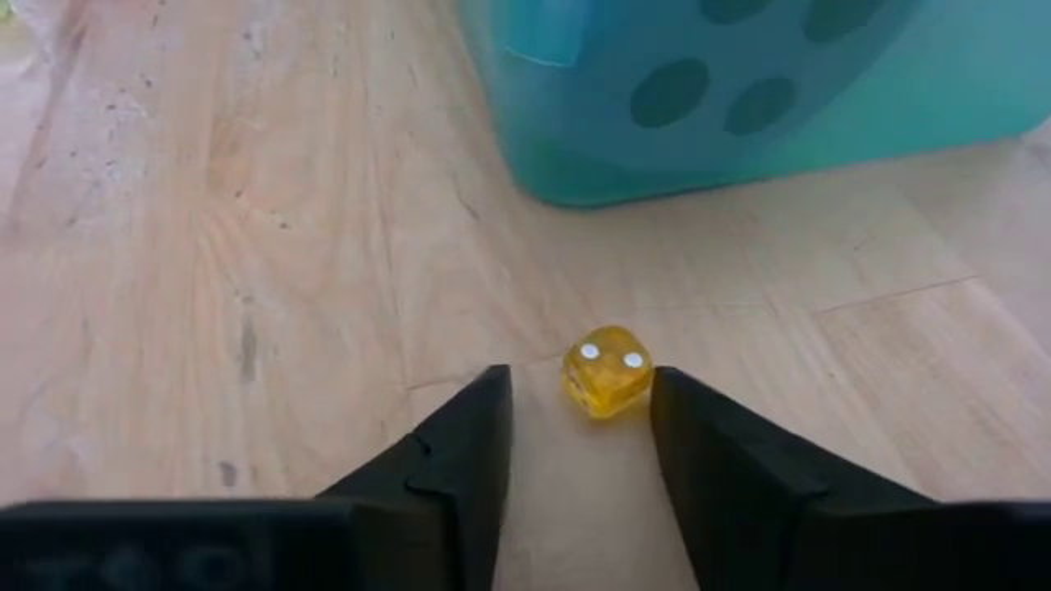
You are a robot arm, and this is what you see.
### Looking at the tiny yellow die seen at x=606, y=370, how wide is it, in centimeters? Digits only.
1.9

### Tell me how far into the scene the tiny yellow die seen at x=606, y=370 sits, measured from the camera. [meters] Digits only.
0.110

